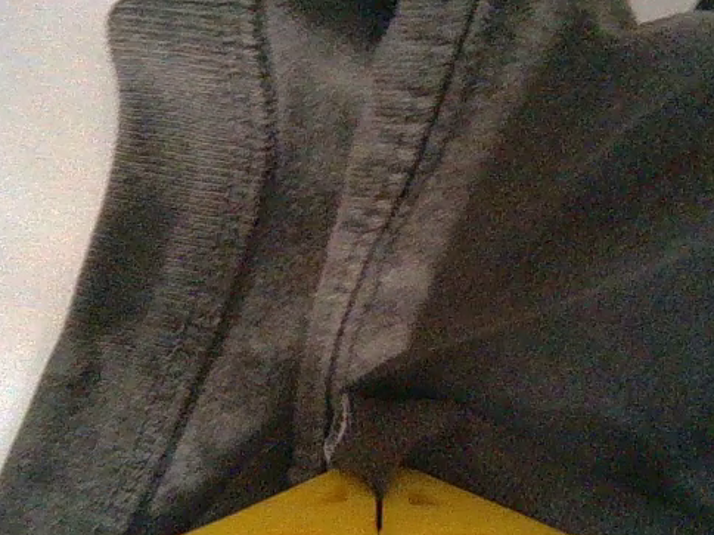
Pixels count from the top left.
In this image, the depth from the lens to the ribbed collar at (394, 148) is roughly 82 millimetres.
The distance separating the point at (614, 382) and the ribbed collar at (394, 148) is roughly 50 millimetres.
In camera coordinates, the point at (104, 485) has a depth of 94 millimetres.
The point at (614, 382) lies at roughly 91 millimetres from the camera.
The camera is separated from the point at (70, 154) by 96 millimetres.
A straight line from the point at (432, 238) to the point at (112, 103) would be 56 millimetres long.
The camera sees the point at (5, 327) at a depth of 100 millimetres.
